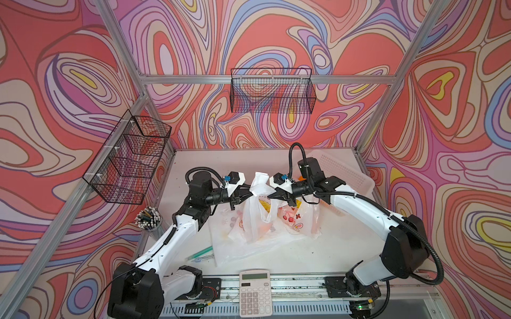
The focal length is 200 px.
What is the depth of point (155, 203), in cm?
104.2
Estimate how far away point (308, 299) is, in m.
0.731
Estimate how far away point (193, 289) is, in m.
0.637
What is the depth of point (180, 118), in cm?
108.9
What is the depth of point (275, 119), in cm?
111.0
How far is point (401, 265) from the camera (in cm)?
44.1
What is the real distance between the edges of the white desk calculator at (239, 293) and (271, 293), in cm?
11.9
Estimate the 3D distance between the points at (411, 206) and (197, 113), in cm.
112.6
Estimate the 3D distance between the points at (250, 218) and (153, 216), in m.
0.374
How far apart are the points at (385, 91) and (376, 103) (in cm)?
7.4
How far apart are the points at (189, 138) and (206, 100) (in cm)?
29.7
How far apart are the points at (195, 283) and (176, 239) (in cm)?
25.6
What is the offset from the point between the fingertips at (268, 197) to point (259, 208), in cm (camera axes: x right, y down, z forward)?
-3.3, 4.1, -0.8
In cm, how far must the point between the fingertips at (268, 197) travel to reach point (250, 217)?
10.6
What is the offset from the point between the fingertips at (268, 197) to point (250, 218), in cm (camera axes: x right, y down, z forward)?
-6.9, 8.1, 0.0
